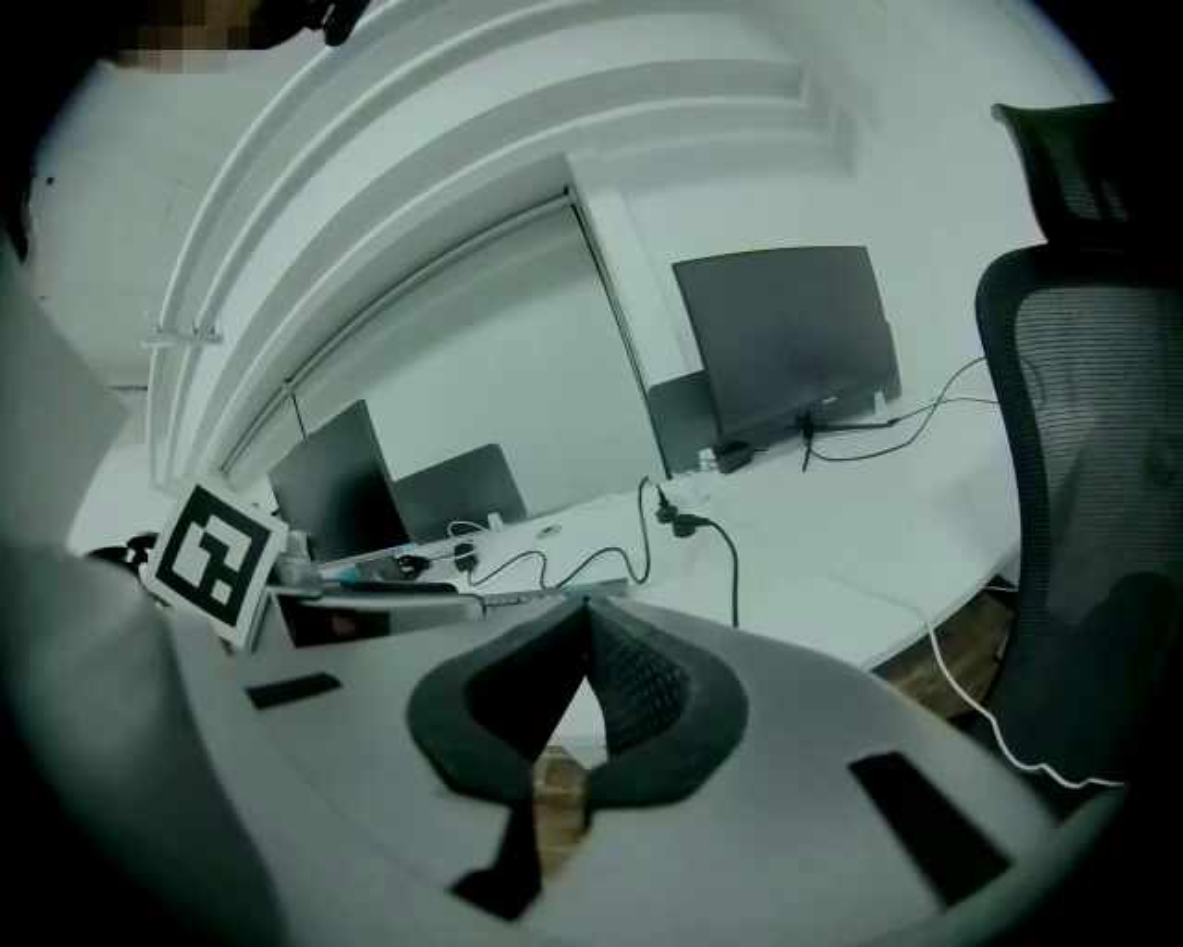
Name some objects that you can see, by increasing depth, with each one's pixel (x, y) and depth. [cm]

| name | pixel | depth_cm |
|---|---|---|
| black power cable | [684, 526] | 39.9 |
| black power plug | [684, 526] | 39.9 |
| black computer monitor | [782, 335] | 48.4 |
| black power plug | [464, 557] | 61.2 |
| black computer monitor | [682, 415] | 66.5 |
| black computer monitor | [477, 483] | 76.9 |

